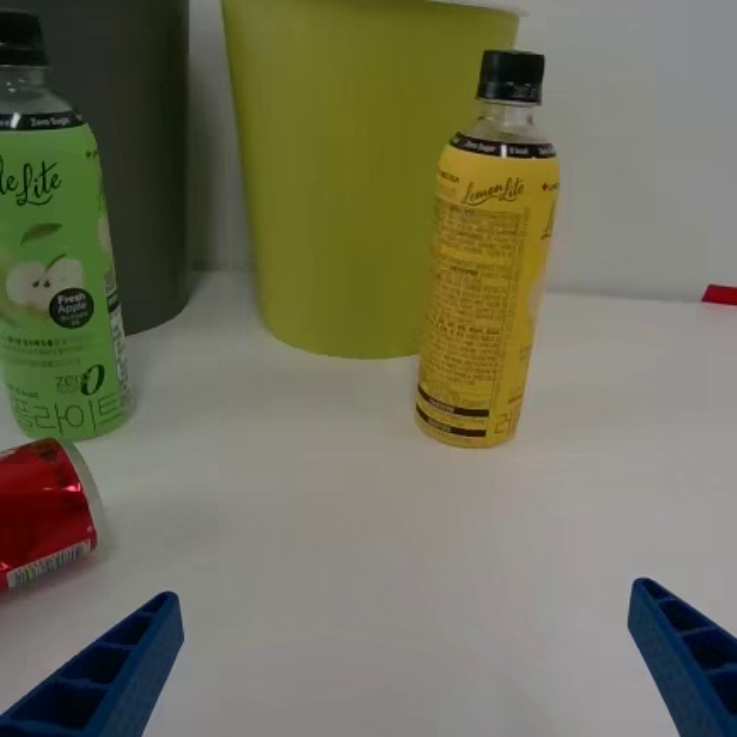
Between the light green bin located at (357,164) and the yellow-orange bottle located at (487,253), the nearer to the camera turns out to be the yellow-orange bottle.
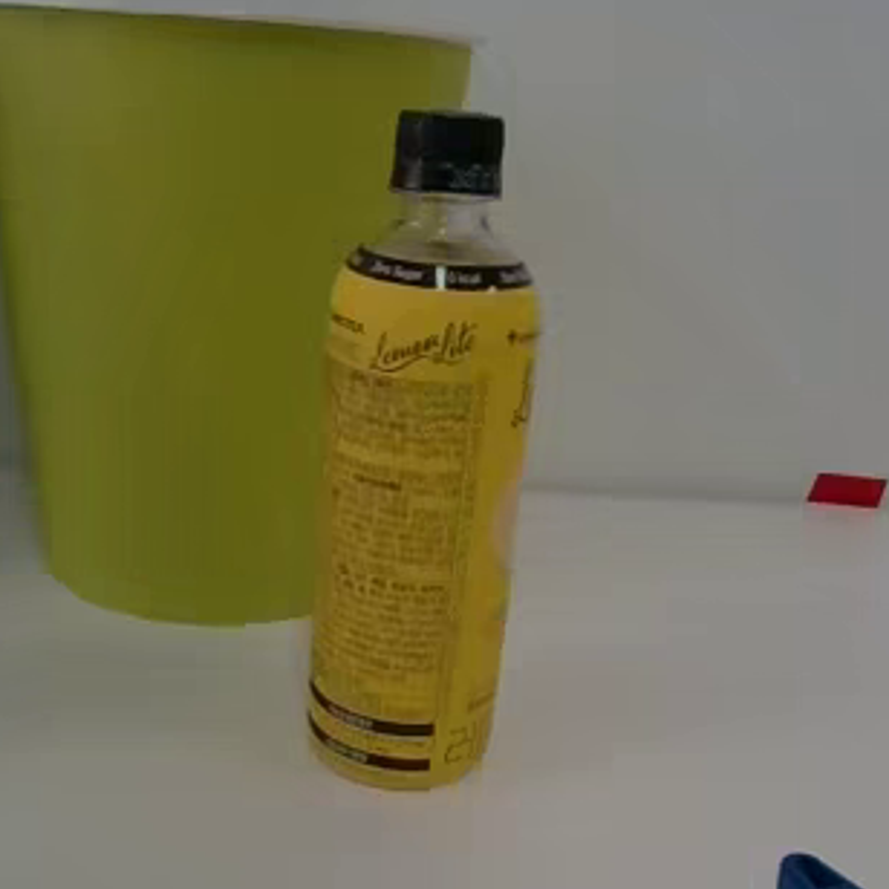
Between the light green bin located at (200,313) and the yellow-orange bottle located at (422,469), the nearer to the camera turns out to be the yellow-orange bottle.
